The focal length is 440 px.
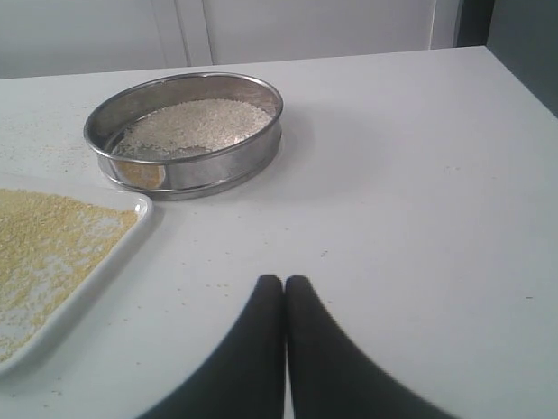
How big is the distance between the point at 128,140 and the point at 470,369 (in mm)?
410

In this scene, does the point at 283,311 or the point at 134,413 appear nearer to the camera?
the point at 283,311

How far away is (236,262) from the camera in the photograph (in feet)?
1.187

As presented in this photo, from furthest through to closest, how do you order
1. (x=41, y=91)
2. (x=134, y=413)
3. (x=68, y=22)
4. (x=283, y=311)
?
(x=68, y=22)
(x=41, y=91)
(x=134, y=413)
(x=283, y=311)

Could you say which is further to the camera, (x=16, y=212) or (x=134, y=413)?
(x=16, y=212)

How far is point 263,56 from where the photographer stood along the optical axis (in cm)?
81.4

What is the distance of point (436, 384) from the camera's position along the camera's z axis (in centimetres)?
27.3

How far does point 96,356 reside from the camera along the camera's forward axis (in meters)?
0.302

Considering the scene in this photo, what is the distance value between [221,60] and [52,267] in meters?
0.563

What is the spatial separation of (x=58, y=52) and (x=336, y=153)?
0.629 m

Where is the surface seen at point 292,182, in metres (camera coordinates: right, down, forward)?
(0.014, -0.027, 0.442)

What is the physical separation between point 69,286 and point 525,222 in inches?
14.70

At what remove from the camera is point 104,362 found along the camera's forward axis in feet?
0.979

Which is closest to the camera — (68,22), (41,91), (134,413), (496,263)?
(134,413)

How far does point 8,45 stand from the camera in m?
0.819

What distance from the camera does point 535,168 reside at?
43.9cm

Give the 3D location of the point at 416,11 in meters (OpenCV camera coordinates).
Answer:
(0.233, -0.337, 0.751)

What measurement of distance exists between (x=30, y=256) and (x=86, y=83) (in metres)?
0.388

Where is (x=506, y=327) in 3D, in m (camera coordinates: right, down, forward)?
(0.149, 0.077, 0.300)

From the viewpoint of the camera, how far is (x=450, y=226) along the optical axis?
38.0cm

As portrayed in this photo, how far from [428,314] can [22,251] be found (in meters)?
0.333

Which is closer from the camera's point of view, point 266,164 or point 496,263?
point 496,263

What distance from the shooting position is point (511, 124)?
1.663 feet
